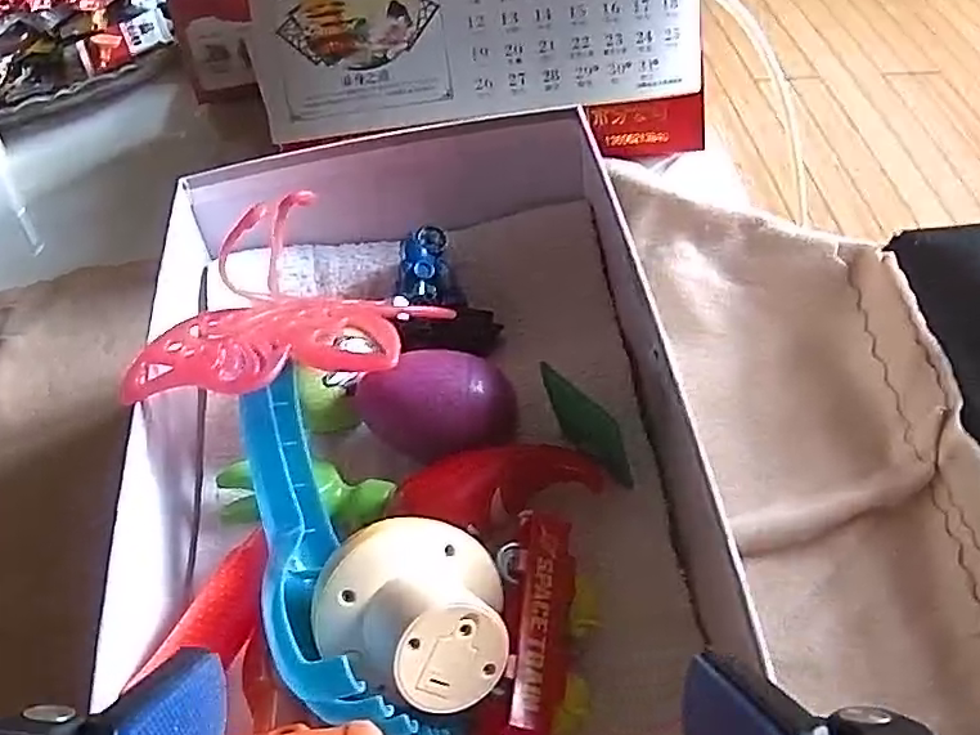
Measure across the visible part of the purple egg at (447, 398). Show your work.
True size ≈ 6.2 cm
Opposite edges: (361, 420), (511, 383)
Size in the image = √((511 - 361)² + (420 - 383)²) = 154 px
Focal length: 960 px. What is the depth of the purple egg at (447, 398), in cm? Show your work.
Depth = focal length · true size / size in the image = 960 · 6.2 / 154 = 38.6 cm
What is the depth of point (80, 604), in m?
0.427
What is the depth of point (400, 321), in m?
0.422
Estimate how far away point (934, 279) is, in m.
0.403
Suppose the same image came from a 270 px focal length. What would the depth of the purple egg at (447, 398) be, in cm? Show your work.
Depth = focal length · true size / size in the image = 270 · 6.2 / 154 = 10.9 cm
